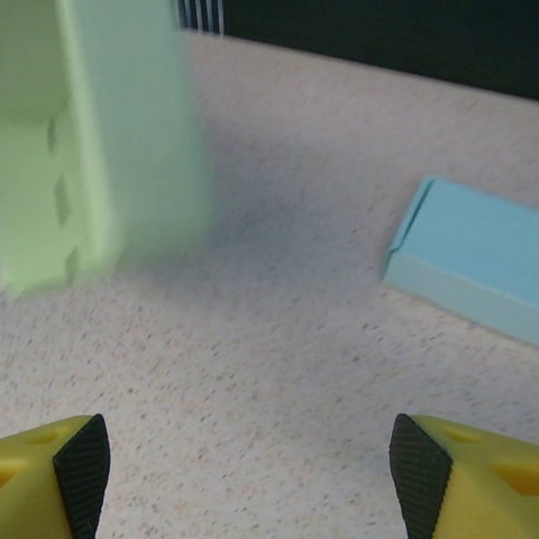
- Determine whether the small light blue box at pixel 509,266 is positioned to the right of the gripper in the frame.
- yes
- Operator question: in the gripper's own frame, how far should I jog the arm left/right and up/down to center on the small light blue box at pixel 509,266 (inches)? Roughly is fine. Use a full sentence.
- The alignment correction needed for the small light blue box at pixel 509,266 in the gripper frame is 8 in right and 3 in down.
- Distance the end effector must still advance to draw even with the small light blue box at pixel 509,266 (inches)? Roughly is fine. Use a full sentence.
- Along the tool axis, the small light blue box at pixel 509,266 sits beyond the tool tip by 10 in.
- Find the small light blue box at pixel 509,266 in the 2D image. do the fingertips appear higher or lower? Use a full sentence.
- In the 2D image, the fingertips appear lower than the small light blue box at pixel 509,266.
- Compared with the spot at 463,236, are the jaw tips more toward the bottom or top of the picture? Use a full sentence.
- The jaw tips are closer to the bottom edge than the spot at 463,236.
